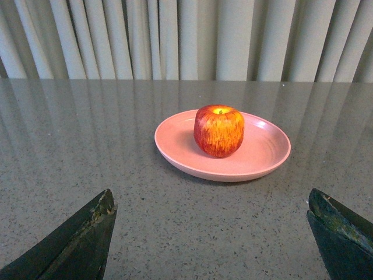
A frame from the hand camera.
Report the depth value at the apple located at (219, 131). That's 11.7 inches.
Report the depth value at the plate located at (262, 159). That's 13.0 inches.
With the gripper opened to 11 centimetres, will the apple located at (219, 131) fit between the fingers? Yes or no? Yes.
